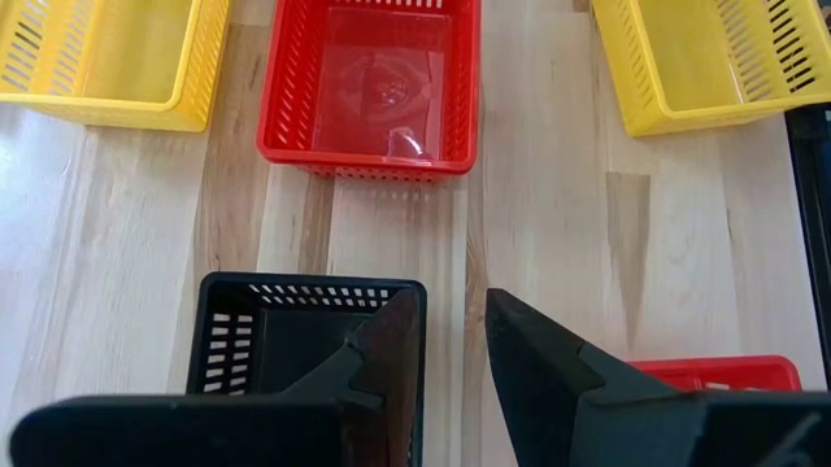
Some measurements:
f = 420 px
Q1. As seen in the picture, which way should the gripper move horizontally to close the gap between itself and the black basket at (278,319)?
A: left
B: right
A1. A: left

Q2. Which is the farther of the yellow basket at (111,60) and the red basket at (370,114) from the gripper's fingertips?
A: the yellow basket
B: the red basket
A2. A: the yellow basket

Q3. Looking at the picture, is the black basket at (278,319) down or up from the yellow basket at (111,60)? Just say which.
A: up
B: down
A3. B: down

